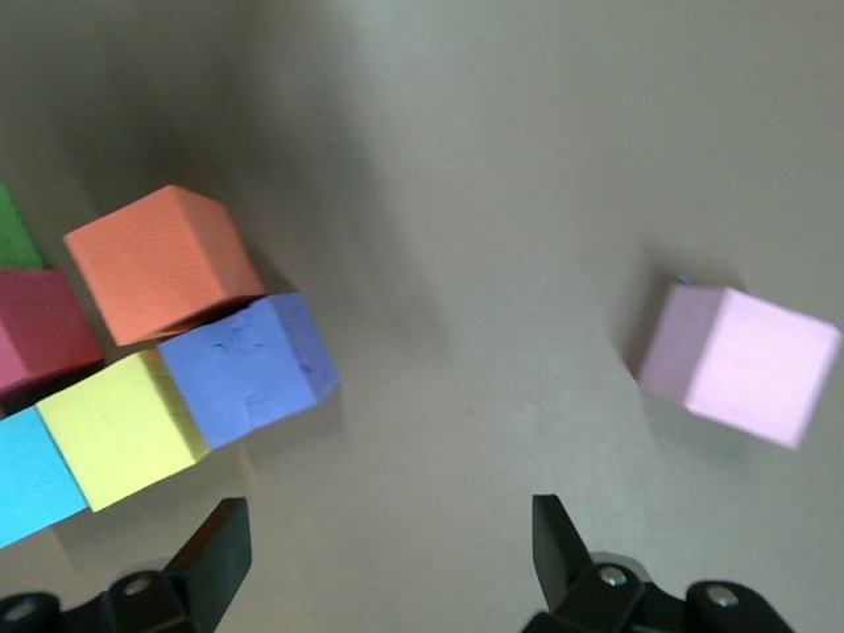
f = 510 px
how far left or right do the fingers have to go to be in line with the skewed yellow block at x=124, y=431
136 mm left.
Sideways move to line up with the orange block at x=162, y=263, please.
113 mm left.
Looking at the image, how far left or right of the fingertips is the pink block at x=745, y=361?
170 mm right.
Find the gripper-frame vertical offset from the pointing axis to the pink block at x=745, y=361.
28 mm up.
